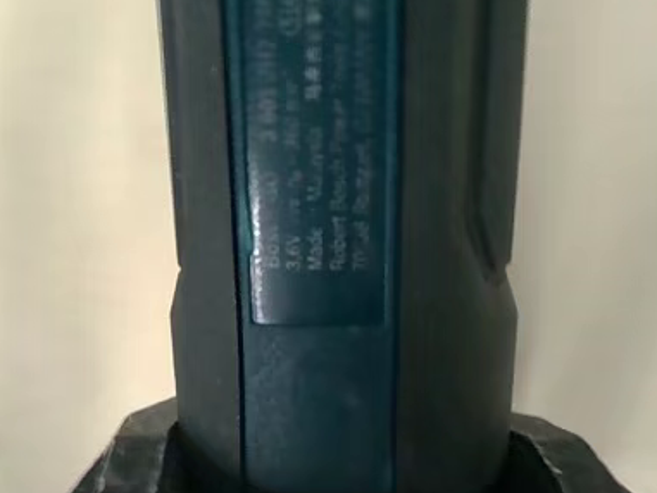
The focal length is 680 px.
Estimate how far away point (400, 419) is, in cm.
6.4
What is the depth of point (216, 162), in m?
0.062
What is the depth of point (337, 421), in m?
0.064
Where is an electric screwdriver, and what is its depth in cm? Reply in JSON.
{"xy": [345, 66], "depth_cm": 5.7}
